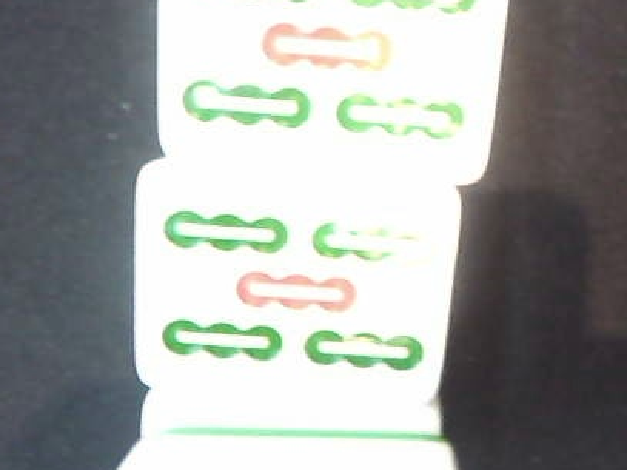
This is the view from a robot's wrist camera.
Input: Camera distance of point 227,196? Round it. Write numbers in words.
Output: ten centimetres
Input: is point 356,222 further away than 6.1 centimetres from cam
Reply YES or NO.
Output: YES
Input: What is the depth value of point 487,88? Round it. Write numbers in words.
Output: nine centimetres
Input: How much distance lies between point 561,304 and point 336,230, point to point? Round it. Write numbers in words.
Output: five centimetres
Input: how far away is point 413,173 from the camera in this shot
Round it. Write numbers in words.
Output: nine centimetres
